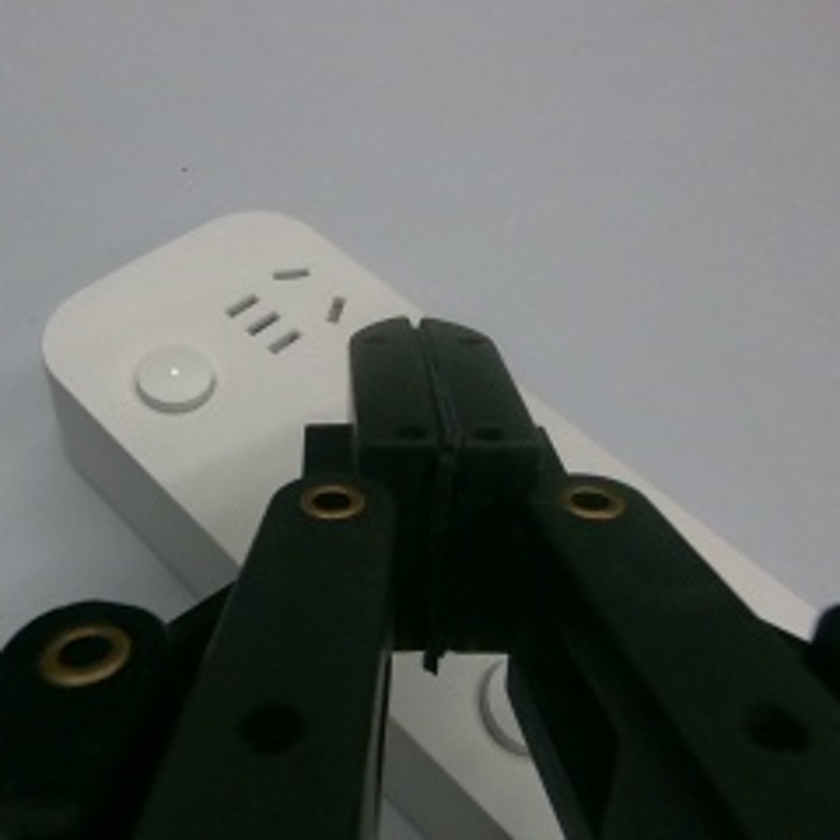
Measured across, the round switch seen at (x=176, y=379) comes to 1.4 centimeters.
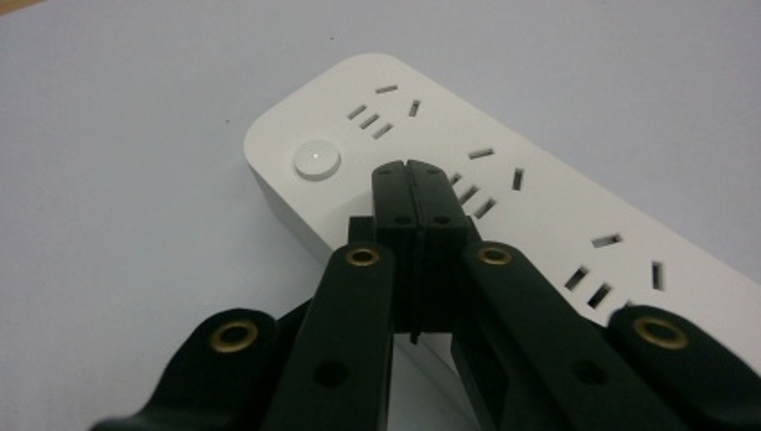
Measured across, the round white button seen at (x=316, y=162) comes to 1.4 centimeters.
